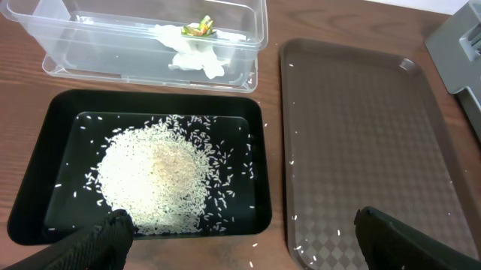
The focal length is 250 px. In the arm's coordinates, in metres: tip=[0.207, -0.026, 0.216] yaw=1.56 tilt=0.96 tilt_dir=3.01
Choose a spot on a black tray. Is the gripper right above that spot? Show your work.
Black tray: at (47, 208)
Going straight down, the gripper lands at: (207, 250)
Offset right in the picture ≈ -0.188 m
Offset up in the picture ≈ 0.040 m
Picture right, in the arm's axes = (cos(yaw), sin(yaw)) = (cos(1.56), sin(1.56)) = (0.011, 1.000)
Picture up, in the arm's axes = (-sin(yaw), cos(yaw)) = (-1.000, 0.011)
Move = offset right · picture right + offset up · picture up = -0.188 · (0.011, 1.000) + 0.040 · (-1.000, 0.011) = (-0.042, -0.188) m
New position = tip + move = (0.207, -0.026) + (-0.042, -0.188) = (0.165, -0.214) m
Distance to move = √((-0.042)² + (-0.188)²) = 0.193 m
Lined up (within 0.02 m)? 0.193 ≥ 0.02, so no
